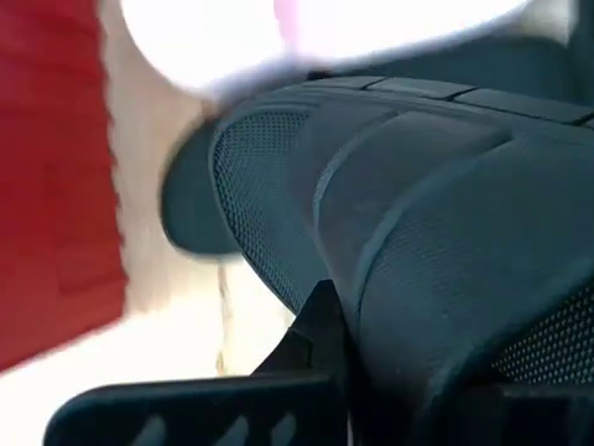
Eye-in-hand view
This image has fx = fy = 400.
What distance separates the pink slide @ (287, 30) from the spot at pixel (139, 315)? Tell me briefly. About 24.8 cm, straight-line.
Could you estimate how far the pink slide @ (287, 30) is from the camera? Answer in a sentence. It's 23.3 cm away.
Measure the straight-line distance from the spot at pixel (201, 306) to the spot at pixel (62, 32). Tell me briefly. Straight line: 21.5 cm.
Tell me how far it is between the spot at pixel (431, 382) and the spot at pixel (339, 286). Tell me briefly. roughly 3.3 cm
I'd like the distance from the camera to the spot at pixel (482, 22). Tell me briefly. Depth: 20.9 cm.
Let me know the depth of the spot at pixel (139, 315). Tell me briefly. Depth: 33.6 cm.
